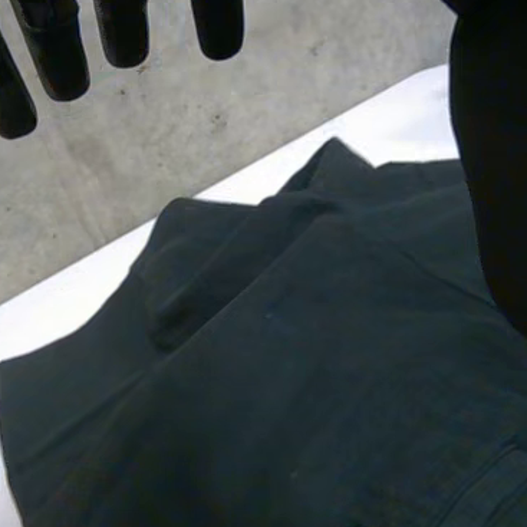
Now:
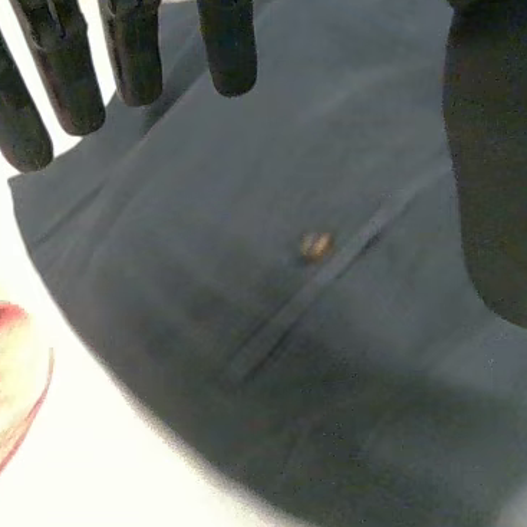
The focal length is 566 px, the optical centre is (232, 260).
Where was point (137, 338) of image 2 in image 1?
out of view
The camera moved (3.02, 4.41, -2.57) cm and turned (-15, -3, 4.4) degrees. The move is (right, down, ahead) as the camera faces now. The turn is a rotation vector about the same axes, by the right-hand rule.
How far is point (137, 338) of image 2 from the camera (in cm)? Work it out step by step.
Match in image 1: out of view, so can't triangulate
Depth by eye ≈ 25.5 cm
